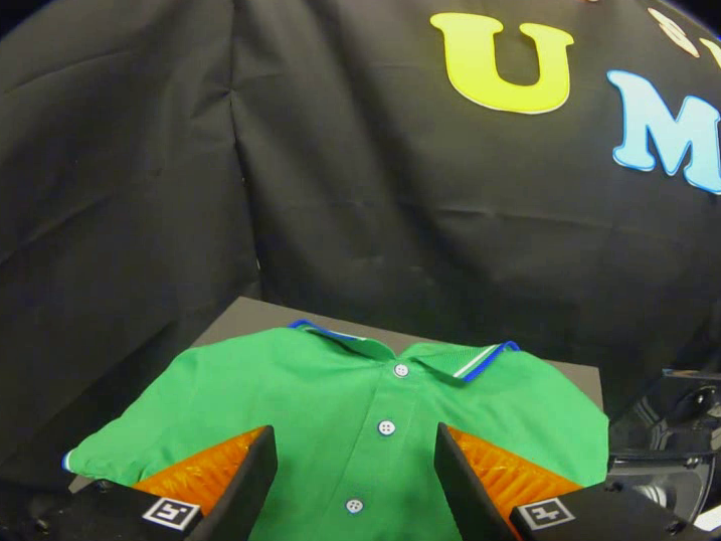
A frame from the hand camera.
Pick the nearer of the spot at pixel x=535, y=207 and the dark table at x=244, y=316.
dark table at x=244, y=316
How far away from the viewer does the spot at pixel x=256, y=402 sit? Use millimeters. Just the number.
193
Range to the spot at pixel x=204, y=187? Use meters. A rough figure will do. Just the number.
0.66
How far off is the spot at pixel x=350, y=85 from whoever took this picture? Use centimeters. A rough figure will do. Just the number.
62
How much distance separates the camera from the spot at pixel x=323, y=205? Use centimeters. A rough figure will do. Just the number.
79
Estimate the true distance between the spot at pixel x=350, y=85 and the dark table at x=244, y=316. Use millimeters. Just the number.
603
